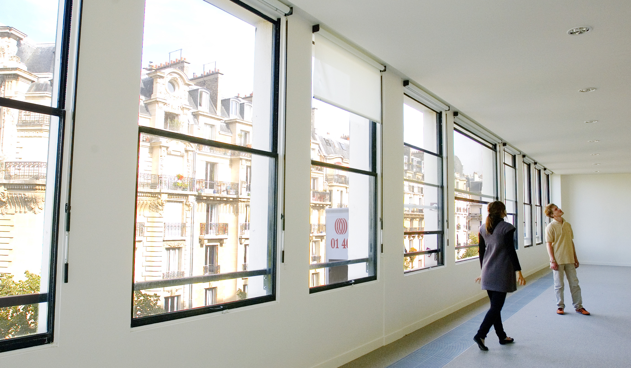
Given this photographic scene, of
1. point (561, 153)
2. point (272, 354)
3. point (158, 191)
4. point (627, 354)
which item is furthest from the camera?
point (561, 153)

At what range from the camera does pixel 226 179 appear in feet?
10.7

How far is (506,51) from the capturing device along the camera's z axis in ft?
14.9

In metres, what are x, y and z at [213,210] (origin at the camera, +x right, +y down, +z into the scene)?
(-0.71, 0.18, 3.12)

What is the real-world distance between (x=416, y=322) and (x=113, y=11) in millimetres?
4772

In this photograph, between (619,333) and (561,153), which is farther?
(561,153)

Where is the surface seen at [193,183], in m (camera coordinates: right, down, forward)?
(-0.81, 0.00, 3.00)

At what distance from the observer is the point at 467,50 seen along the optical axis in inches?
177

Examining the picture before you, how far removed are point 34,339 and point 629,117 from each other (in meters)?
8.26

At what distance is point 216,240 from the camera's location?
3152 mm

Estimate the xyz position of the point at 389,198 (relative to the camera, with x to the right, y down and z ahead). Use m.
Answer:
(0.85, 0.16, 5.16)

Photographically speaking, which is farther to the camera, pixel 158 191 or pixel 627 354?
pixel 627 354

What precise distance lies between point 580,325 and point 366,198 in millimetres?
3351

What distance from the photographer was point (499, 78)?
5.40m

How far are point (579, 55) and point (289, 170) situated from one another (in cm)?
326

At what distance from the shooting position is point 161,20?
284cm

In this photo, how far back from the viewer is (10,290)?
211cm

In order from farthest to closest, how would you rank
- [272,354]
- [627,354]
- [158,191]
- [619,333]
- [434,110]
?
[434,110], [619,333], [627,354], [272,354], [158,191]

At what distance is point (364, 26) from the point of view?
399 cm

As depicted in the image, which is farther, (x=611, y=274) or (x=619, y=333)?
(x=611, y=274)

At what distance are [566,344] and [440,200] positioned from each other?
2.63m

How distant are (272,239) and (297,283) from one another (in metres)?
0.46

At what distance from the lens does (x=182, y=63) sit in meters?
2.98
